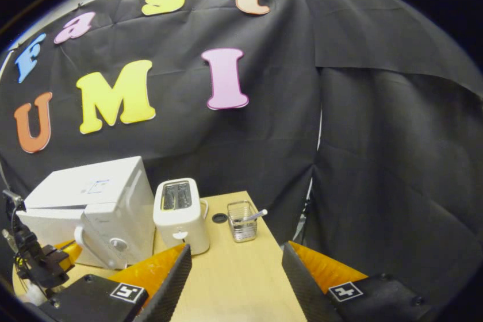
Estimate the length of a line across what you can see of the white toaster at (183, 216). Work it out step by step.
Physical span ≈ 13.0 cm
Edge pixels: (153, 219), (206, 214)
Span in pixels = √((206 − 153)² + (219 − 214)²) = 53 px
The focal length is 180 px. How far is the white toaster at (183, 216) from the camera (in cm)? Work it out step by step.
Distance from the camera = focal length × physical span ÷ span in pixels = 180 × 13.0 ÷ 53 = 44.2 cm
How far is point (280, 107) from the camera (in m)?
0.733
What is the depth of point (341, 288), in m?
0.062
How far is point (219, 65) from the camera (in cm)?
60.6
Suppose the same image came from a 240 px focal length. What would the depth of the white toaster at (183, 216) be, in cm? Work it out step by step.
Distance from the camera = focal length × physical span ÷ span in pixels = 240 × 13.0 ÷ 53 = 58.9 cm
